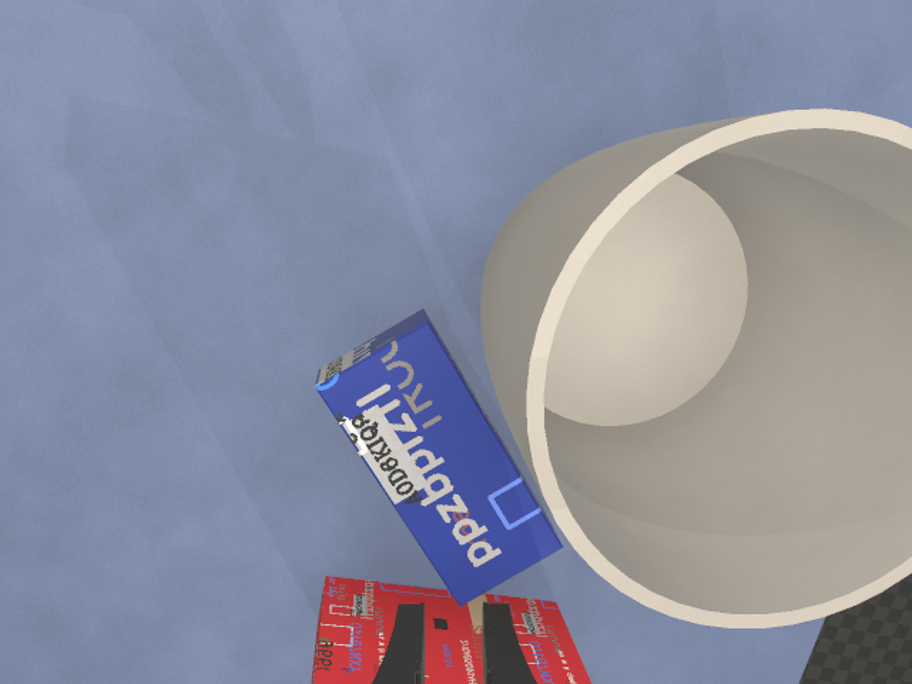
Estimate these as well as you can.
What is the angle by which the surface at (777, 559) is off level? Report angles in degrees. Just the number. 89
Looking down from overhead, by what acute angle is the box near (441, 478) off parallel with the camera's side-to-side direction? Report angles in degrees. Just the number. 60
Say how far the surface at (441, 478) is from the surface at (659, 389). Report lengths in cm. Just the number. 8.6
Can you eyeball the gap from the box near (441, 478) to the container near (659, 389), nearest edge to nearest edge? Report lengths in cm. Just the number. 0.9
